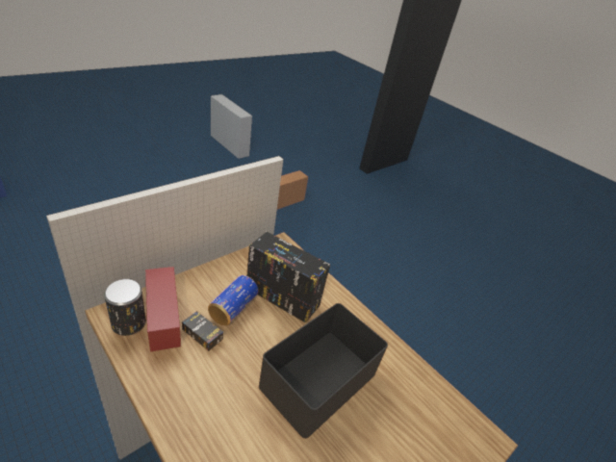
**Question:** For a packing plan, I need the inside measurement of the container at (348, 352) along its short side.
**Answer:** 14.4 cm

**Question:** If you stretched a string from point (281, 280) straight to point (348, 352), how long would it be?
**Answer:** 23.3 cm

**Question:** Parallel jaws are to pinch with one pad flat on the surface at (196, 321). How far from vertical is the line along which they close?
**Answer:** 0°

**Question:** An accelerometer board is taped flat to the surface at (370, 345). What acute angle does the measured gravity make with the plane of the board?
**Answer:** 0°

